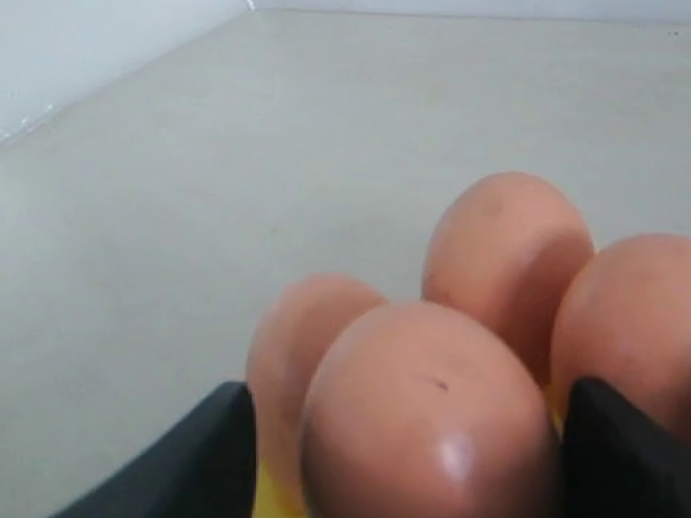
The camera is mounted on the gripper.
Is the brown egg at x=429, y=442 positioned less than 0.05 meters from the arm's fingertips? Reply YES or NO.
YES
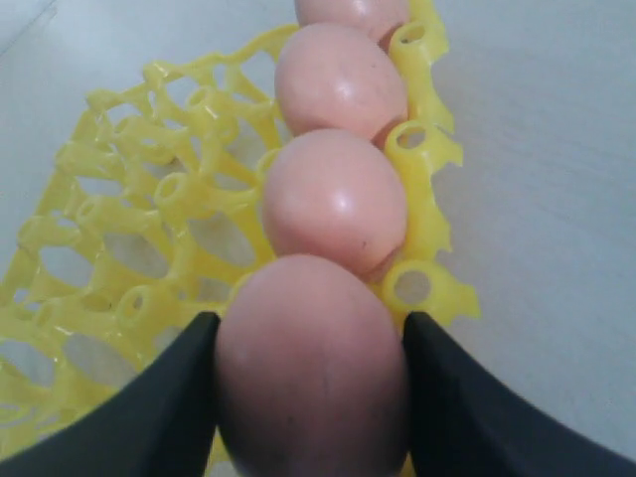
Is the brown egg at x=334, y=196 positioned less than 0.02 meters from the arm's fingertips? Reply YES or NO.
NO
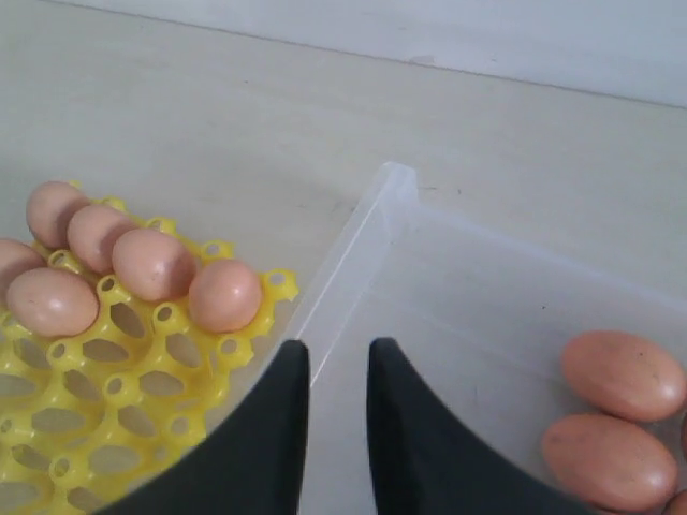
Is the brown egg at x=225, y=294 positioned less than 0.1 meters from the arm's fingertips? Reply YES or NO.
NO
